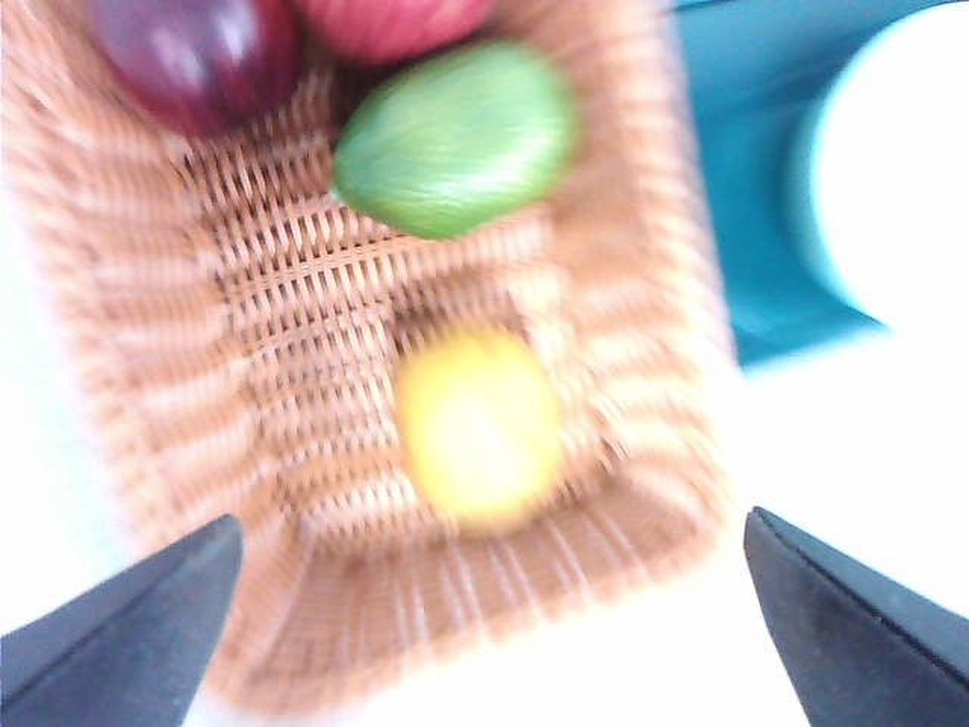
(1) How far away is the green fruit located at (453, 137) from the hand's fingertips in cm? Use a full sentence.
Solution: The gap between the jaw tips and the green fruit located at (453, 137) is about 14.4 centimetres.
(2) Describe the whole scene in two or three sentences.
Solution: A light brown woven basket sits on a bright white surface, holding a dark purple item, a red one, a green one and a yellow one. To the right of the basket are a teal object and a white rounded object, only partly in view. Two dark gripper tips reach in from the lower corners, and much of the image is blurry and overexposed.
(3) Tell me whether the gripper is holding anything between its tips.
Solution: No, it isn't holding anything.
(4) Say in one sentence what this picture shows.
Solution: A woven basket holding several colourful fruit-like or vegetable-like items is seen from above, between the dark tips of a gripper.
